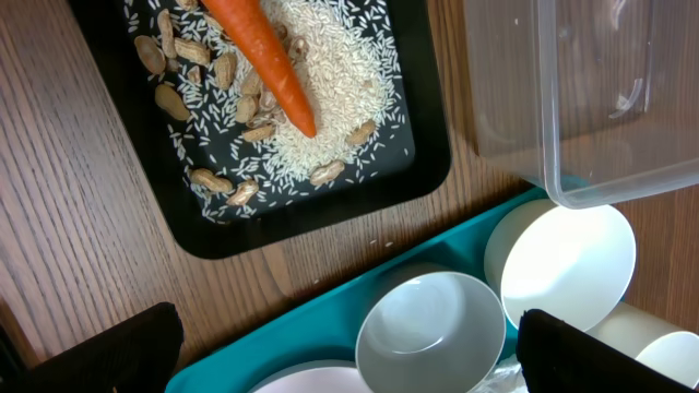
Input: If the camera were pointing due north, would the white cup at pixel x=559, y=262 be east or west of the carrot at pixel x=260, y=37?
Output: east
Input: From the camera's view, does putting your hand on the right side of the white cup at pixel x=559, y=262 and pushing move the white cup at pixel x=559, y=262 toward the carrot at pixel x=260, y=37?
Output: yes
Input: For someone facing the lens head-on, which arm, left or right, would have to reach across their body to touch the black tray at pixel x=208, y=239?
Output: left
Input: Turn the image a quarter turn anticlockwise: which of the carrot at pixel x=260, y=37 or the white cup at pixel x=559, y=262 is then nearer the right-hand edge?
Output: the white cup
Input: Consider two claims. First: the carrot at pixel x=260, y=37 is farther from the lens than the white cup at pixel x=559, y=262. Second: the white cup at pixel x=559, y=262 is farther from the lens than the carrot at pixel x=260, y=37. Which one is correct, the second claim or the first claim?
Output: the second claim
